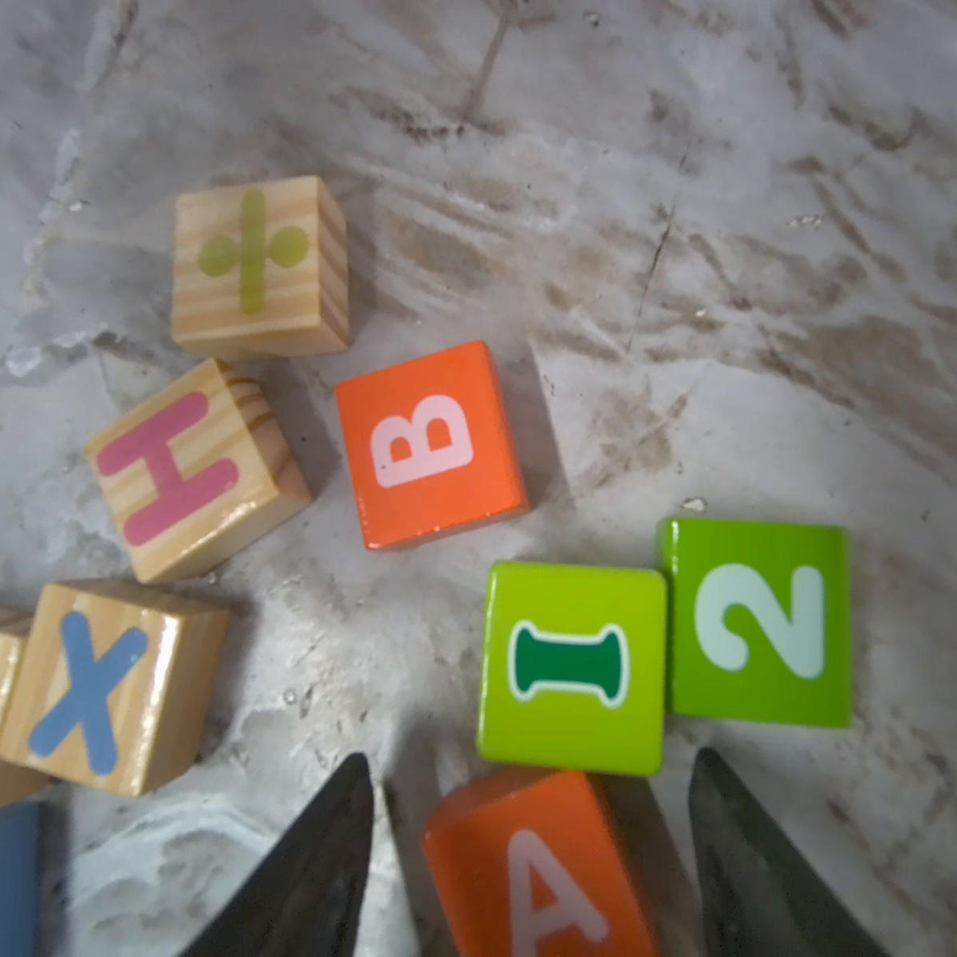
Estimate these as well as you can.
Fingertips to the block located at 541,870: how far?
About 0.5 in.
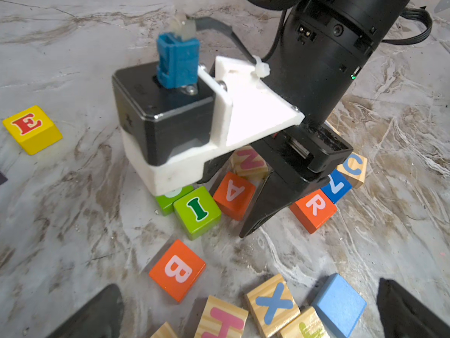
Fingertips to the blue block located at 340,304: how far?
About 5.1 in.
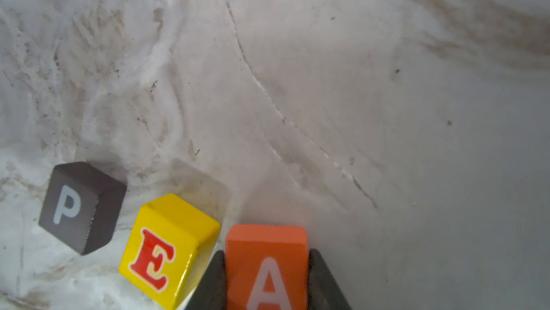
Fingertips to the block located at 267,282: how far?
About 0.4 in.
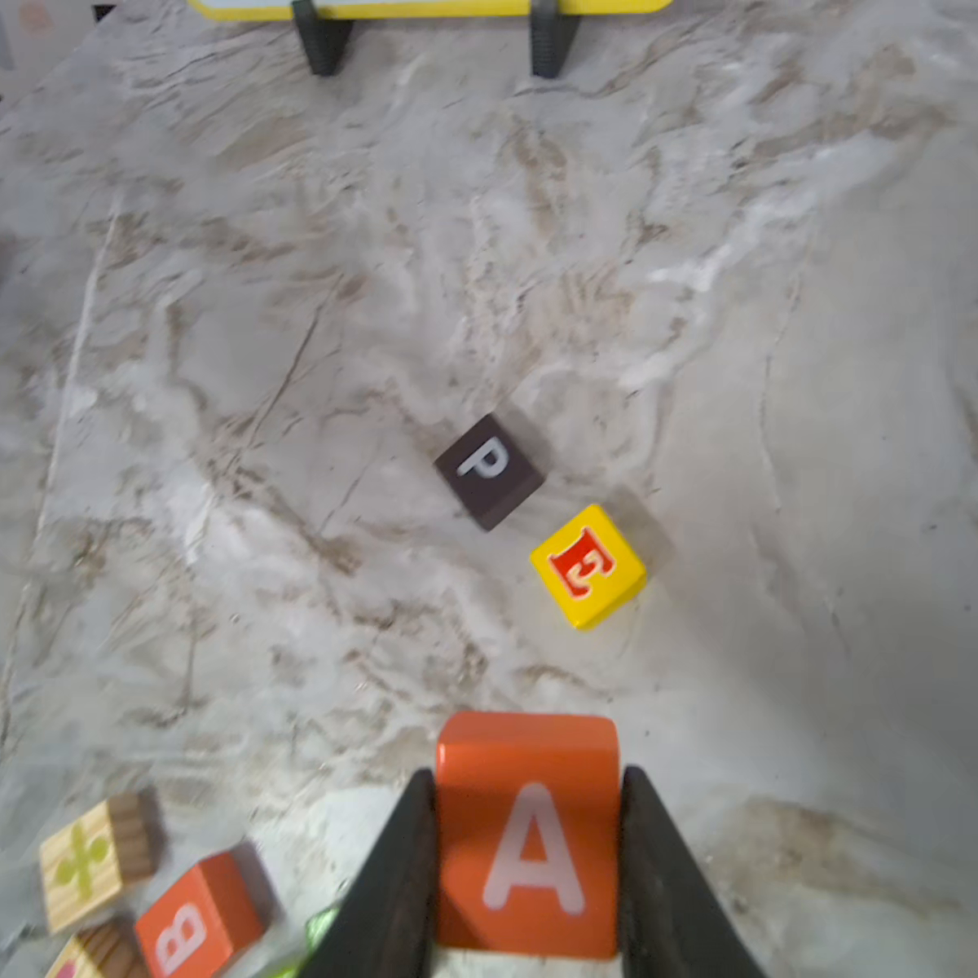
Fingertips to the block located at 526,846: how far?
About 0.4 in.
